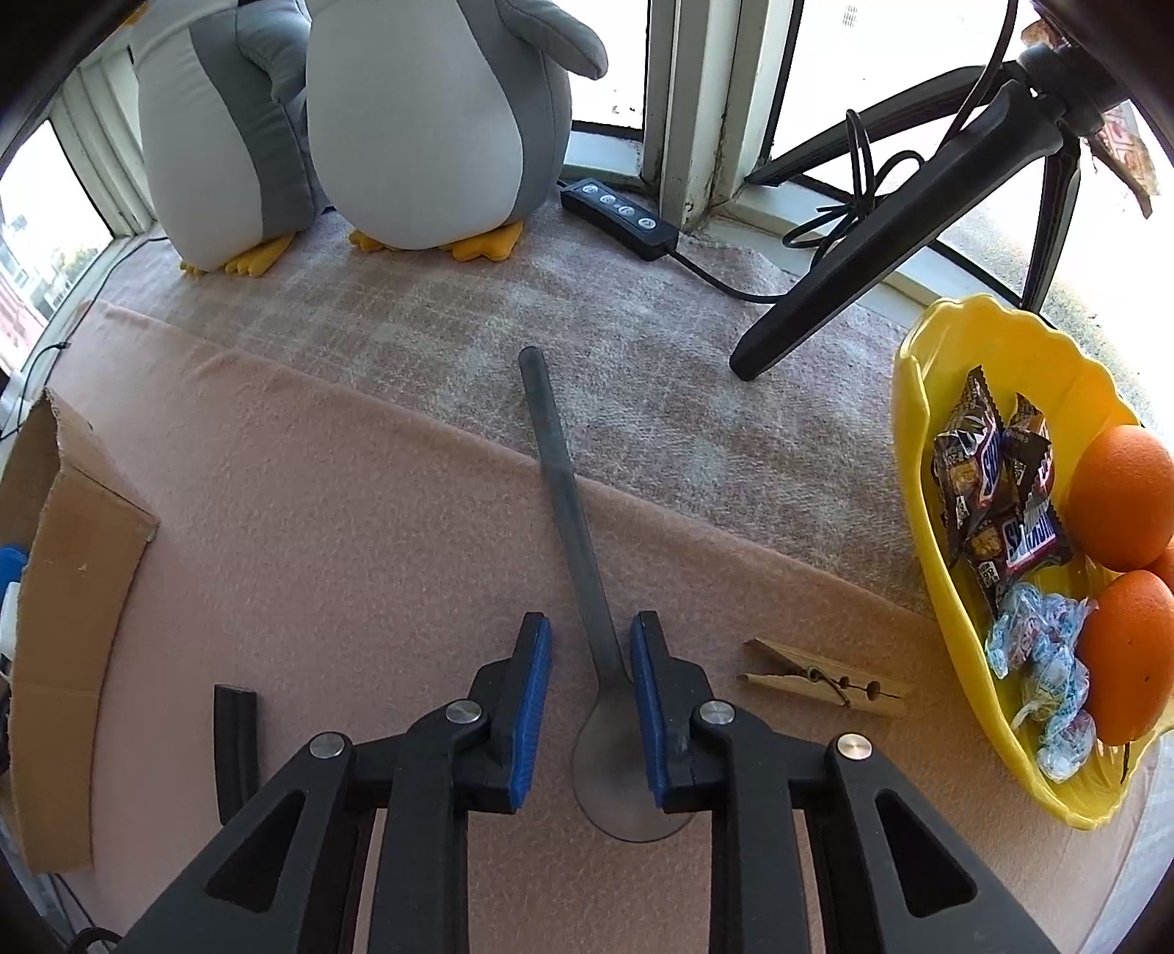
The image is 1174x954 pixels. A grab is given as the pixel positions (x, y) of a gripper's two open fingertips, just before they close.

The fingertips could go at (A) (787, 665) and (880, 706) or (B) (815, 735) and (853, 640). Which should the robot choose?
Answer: B

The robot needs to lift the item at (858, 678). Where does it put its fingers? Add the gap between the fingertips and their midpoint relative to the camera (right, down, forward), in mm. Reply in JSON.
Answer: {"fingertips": [[809, 739], [839, 631]], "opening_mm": 35, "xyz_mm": [72, 54, 117]}

